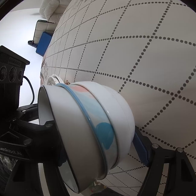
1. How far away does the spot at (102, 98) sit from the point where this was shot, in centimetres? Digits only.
7.2
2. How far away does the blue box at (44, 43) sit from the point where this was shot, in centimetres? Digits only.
81.1
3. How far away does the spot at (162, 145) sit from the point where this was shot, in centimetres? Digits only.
8.0
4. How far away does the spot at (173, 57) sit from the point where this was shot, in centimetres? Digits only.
6.0
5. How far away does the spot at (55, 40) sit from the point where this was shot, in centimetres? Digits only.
29.9
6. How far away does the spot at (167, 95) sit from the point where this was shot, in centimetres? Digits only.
7.3
